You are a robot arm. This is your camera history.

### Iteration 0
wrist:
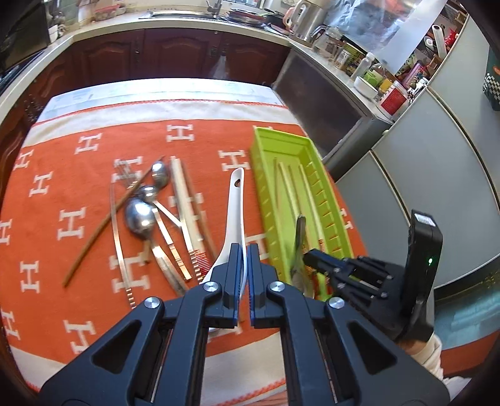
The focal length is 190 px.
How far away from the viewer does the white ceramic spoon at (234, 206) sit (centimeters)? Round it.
15
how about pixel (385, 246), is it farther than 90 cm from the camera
Nope
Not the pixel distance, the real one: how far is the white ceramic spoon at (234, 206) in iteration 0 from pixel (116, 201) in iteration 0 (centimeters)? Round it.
18

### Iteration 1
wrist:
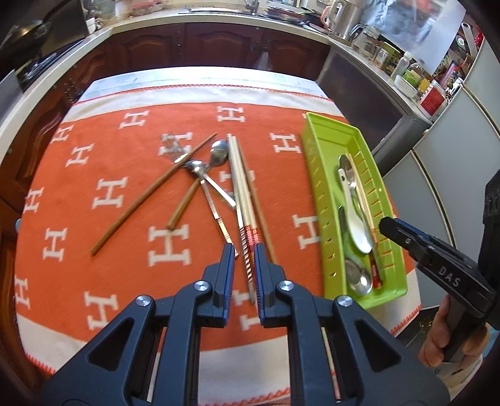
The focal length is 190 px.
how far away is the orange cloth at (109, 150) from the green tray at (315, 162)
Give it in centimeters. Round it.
31
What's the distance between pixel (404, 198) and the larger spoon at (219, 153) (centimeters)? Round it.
67
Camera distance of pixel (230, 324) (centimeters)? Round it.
16
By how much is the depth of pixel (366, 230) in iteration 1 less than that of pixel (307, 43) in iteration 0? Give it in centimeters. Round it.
58
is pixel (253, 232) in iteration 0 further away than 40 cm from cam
Nope
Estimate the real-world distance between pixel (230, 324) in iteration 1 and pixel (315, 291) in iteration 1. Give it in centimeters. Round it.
10
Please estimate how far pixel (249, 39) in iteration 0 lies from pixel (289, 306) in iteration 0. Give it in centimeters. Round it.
105
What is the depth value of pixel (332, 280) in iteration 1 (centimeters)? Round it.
18
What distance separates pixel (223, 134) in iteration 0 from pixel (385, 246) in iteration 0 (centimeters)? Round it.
65
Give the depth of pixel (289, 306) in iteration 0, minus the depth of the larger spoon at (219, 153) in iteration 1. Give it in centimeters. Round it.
-19
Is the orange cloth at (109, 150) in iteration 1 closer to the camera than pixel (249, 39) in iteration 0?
Yep
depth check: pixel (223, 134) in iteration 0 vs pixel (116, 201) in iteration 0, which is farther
pixel (223, 134) in iteration 0
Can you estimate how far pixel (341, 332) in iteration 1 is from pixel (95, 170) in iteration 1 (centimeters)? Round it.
32
